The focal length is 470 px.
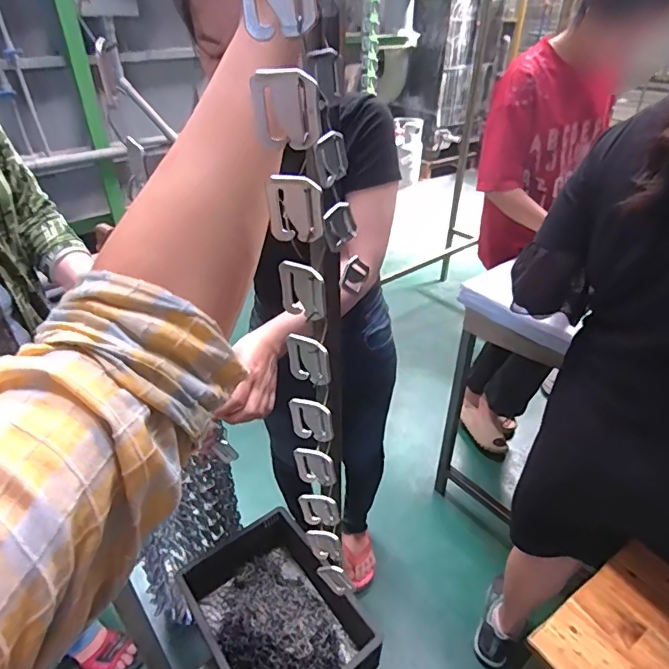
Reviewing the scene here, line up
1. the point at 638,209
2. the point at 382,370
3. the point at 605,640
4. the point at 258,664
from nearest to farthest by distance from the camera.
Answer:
the point at 638,209 < the point at 605,640 < the point at 258,664 < the point at 382,370

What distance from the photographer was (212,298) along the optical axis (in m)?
0.277

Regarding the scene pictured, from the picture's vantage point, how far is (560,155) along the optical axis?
1.235 m

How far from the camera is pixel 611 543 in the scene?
0.772 meters

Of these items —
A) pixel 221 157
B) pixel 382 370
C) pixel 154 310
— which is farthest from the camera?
pixel 382 370

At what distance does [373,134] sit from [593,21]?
75.7cm

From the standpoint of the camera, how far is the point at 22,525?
0.559 feet

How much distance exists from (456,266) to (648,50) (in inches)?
61.97

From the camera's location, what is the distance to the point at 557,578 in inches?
39.54

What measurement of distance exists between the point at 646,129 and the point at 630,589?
667 millimetres

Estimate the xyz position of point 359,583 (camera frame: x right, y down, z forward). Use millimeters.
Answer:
(69, 693, 1311)

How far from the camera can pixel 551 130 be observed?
119.6cm

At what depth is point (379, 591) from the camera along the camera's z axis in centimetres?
133.0

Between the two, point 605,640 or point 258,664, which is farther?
point 258,664

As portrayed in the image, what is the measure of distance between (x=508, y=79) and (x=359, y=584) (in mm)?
1388

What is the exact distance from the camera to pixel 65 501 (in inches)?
7.17

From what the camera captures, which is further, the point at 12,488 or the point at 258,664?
the point at 258,664

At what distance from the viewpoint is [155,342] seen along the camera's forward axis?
24.4cm

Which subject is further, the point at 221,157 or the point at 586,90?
the point at 586,90

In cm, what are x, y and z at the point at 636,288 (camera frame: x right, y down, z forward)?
(39.8, -6.1, 62.1)

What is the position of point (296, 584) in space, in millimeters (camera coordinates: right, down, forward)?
(-76, 493, 929)

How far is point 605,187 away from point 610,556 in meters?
0.584

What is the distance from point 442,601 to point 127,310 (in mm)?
1367
